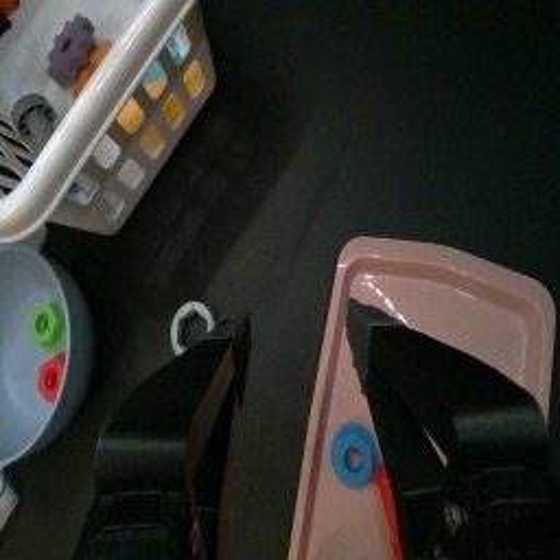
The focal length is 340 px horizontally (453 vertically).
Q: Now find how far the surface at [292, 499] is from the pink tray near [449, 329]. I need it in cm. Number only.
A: 13.9
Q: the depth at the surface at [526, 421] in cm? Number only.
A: 7.1
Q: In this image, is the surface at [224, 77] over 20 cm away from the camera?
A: Yep
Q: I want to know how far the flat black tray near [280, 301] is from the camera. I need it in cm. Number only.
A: Flat black tray not visible
